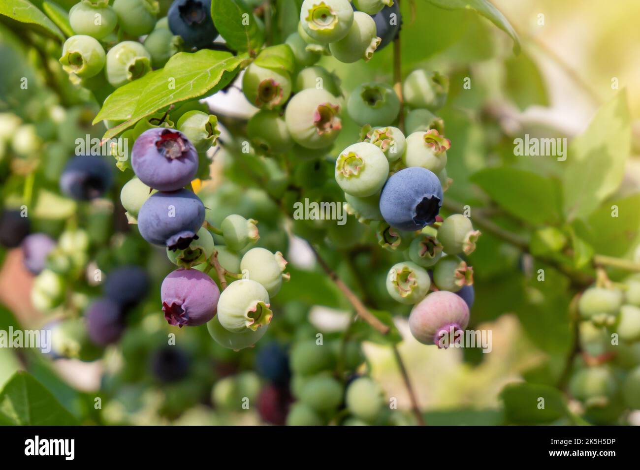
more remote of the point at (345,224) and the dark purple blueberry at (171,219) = The point at (345,224).
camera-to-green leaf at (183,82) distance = 8.3 inches.
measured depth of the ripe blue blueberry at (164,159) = 7.9 inches.
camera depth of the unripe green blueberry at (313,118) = 8.9 inches.
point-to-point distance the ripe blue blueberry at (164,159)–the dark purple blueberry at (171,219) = 0.5 inches.
